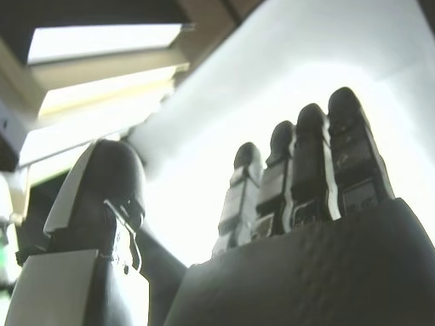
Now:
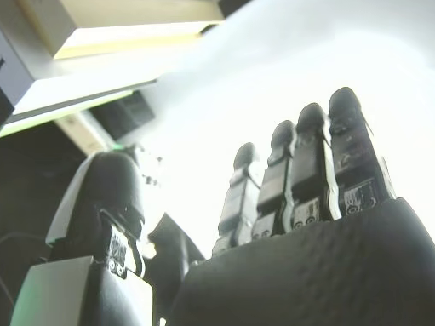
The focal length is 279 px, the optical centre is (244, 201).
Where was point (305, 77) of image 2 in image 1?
[272, 107]
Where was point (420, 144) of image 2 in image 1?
[387, 148]
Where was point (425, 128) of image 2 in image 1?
[387, 132]
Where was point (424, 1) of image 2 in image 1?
[357, 25]
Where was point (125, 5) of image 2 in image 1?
[91, 67]
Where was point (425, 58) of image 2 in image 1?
[370, 72]
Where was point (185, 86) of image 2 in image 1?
[170, 132]
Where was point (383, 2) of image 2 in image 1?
[323, 32]
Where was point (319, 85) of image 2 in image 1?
[285, 111]
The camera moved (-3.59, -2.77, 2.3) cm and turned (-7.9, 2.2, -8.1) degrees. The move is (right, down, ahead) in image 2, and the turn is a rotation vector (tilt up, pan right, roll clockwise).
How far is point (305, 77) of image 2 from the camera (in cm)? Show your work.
Match in image 1: (272, 107)
Lens distortion: small
Corrected for the turn = (272, 107) rotated by (7.9, -2.2, 8.1) degrees = (279, 67)
Parallax in x = 279 - 305 = -26 px
Pixels from centre = 279 - 244 = 35 px
Depth = (focal length · move right - pixels from centre · move ahead) / parallax = (279 · (-3.59) - 35 · 2.3) / (-26) = (-1001.61 - 80.5) / (-26) = -1082.11 / (-26) = 41.6 cm
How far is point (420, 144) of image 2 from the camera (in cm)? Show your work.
Match in image 1: (387, 148)
Lens distortion: small
Corrected for the turn = (387, 148) rotated by (7.9, -2.2, 8.1) degrees = (387, 129)
Parallax in x = 387 - 420 = -33 px
Pixels from centre = 387 - 244 = 143 px
Depth = (focal length · move right - pixels from centre · move ahead) / parallax = (279 · (-3.59) - 143 · 2.3) / (-33) = (-1001.61 - 328.9) / (-33) = -1330.51 / (-33) = 40.3 cm
